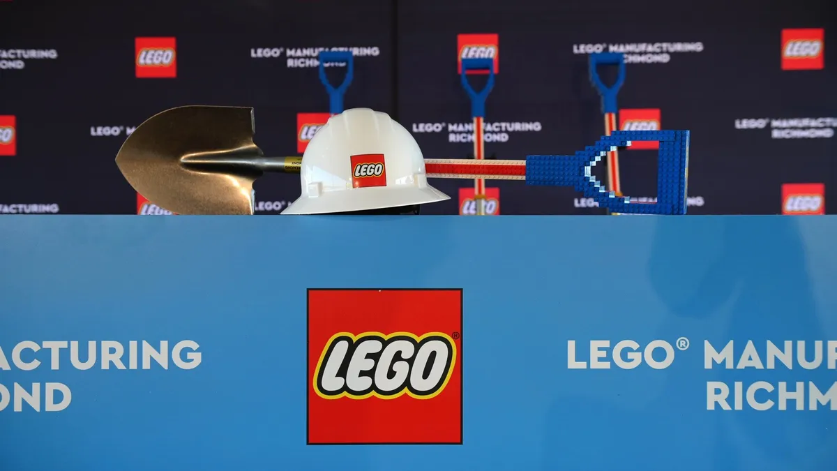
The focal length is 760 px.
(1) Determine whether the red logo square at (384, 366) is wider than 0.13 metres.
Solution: yes
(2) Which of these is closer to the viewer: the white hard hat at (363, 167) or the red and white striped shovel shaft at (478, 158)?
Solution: the white hard hat
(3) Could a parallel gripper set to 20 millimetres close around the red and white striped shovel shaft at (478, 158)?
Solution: no
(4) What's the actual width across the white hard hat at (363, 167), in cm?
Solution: 22.5 centimetres
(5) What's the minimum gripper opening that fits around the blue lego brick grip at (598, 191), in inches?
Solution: 5.5 inches
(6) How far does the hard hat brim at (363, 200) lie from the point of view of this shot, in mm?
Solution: 1343 millimetres
